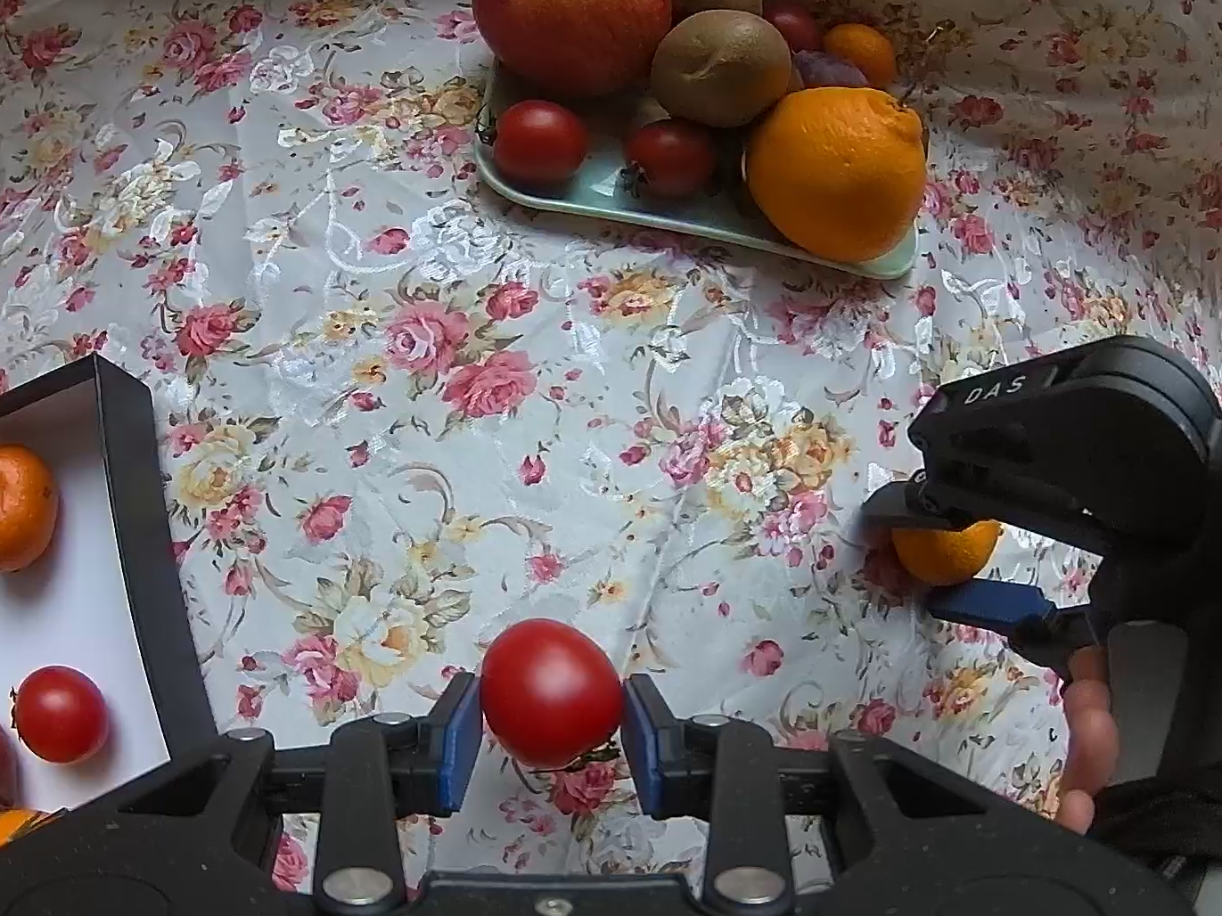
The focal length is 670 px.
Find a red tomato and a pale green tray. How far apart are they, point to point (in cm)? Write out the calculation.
Red tomato: pixel (552, 691), depth ≈ 13.8 cm
Pale green tray: pixel (692, 215), depth ≈ 22.7 cm
Difference across the image ≈ 16.2 cm
Depth difference = 22.7 - 13.8 = 8.9 cm
Straight-line distance = √(difference across the image² + depth difference²) = √(16.2² + 8.9²) = 18.5 cm
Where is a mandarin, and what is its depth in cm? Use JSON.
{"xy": [947, 555], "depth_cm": 19.8}
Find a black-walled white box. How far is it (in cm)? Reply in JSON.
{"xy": [132, 524], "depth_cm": 16.7}
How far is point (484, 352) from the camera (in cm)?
21.7
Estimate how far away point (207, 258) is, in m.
0.212
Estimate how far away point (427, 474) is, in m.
0.211
